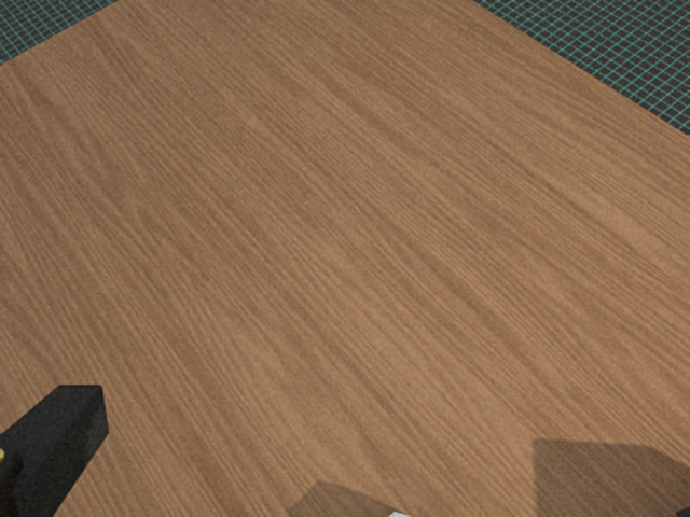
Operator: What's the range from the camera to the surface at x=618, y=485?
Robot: Somewhere near 12.7 inches.
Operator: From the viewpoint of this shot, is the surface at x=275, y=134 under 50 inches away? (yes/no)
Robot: yes
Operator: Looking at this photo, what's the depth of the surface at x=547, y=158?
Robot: That's 17.1 inches.
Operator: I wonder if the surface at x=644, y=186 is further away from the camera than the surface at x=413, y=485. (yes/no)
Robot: yes
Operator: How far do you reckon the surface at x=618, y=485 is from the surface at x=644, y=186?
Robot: Looks like 7.9 inches.
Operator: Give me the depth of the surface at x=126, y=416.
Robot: Around 14.5 inches.
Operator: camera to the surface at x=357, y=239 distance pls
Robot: It's roughly 16.3 inches from the lens.
